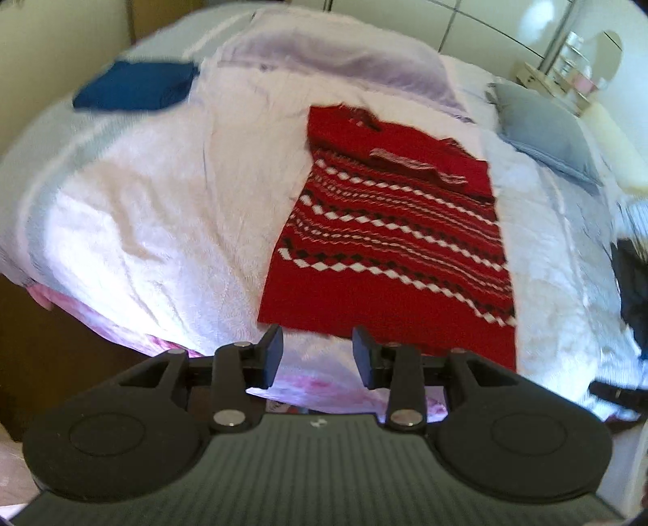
Depth reading at the sweater seen at (389, 251)?
429 millimetres.

Depth reading at the spot at (348, 201)?
477 millimetres.

Depth reading at the spot at (106, 274)?
341 millimetres.

Depth reading at the spot at (361, 272)?
401 millimetres.

Depth reading at the spot at (354, 226)?
446 millimetres.

Depth reading at the spot at (494, 76)?
1063 millimetres.

